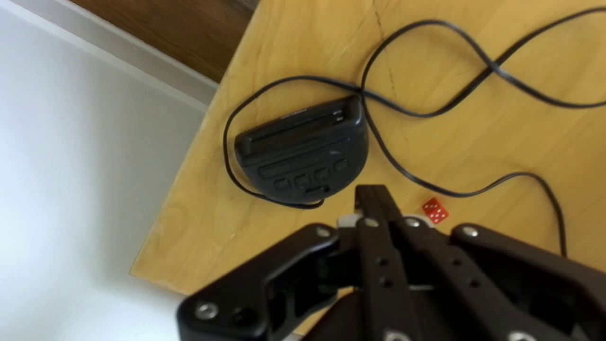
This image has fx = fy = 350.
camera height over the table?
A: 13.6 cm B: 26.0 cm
B: 26.0 cm
